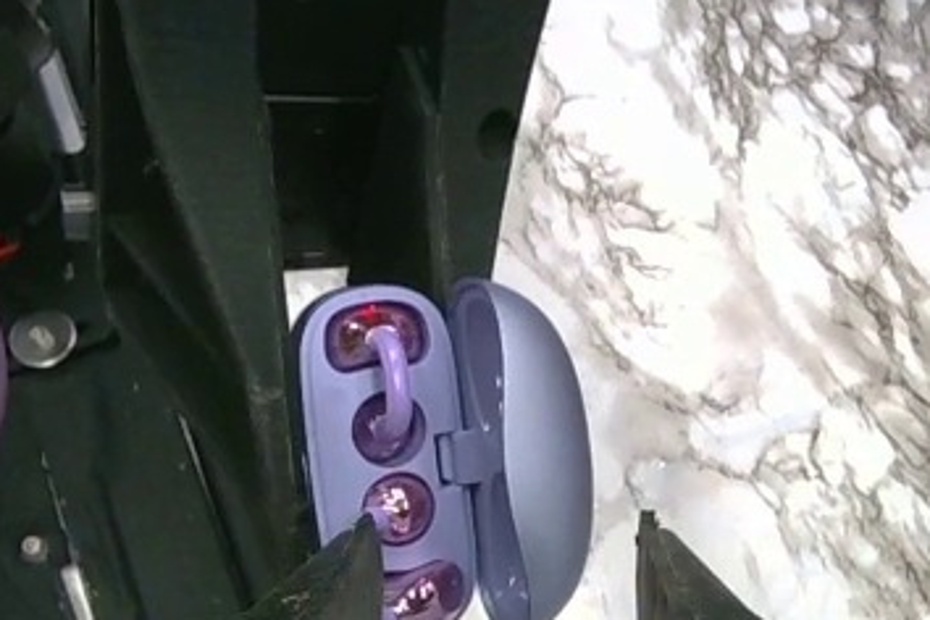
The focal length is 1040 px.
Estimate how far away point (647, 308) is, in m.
0.520
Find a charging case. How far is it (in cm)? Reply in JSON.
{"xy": [497, 447], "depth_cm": 16.9}
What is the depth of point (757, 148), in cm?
56.2
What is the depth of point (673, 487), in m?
0.485
